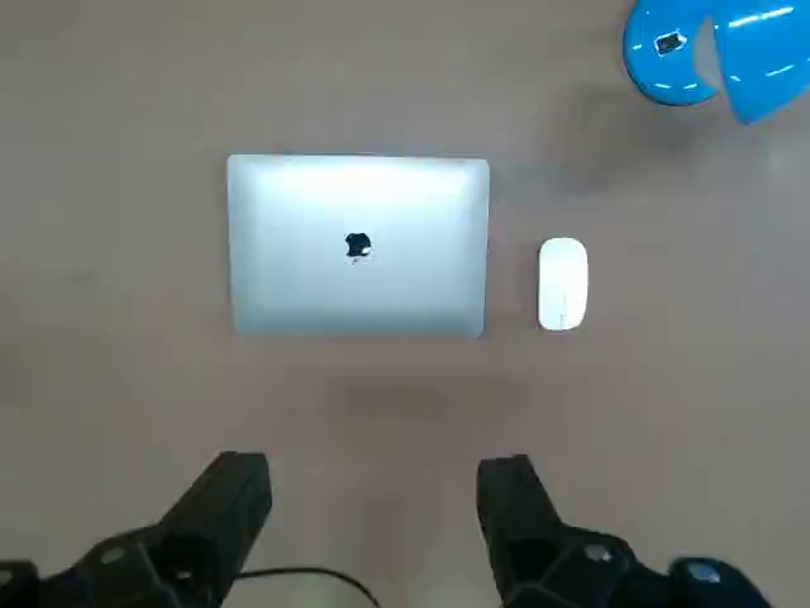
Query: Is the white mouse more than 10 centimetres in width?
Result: No
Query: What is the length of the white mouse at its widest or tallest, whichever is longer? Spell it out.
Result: Eleven centimetres
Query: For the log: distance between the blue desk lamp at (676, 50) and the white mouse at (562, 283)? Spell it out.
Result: Twenty-nine centimetres
